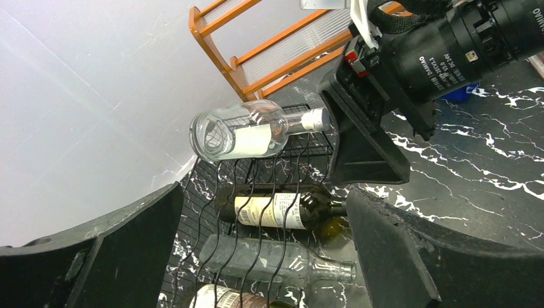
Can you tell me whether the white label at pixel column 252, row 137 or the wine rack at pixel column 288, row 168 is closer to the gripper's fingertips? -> the white label
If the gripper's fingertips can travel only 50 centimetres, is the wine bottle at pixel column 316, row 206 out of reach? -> no
